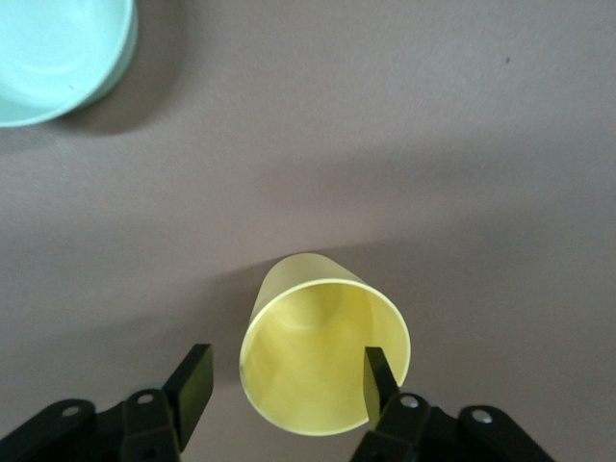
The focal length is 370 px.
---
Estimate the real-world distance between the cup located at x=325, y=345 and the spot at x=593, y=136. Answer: 0.223 meters.
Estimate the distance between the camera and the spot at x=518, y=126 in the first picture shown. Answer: 0.240 meters.
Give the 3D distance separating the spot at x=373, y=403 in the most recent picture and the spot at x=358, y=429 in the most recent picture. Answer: 0.158 meters.
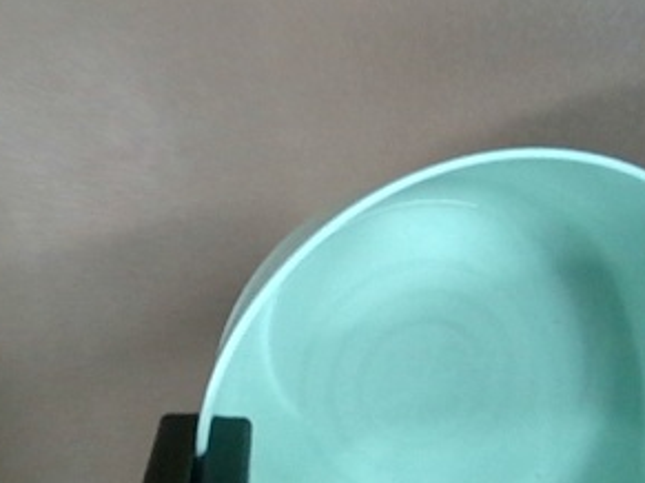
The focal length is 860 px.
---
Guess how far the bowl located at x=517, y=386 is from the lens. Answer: 0.218 meters.
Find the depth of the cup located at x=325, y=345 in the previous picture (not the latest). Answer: 0.219 meters.
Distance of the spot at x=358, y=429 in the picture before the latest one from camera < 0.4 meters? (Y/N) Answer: Y.
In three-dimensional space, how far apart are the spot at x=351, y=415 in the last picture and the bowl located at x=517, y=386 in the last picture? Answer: 0.041 meters.
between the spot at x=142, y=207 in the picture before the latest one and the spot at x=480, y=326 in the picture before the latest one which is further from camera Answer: The spot at x=480, y=326 in the picture before the latest one.
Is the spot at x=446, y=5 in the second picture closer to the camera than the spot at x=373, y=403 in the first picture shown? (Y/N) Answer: N.
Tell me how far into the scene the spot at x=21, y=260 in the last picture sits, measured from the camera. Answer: 0.292 meters.
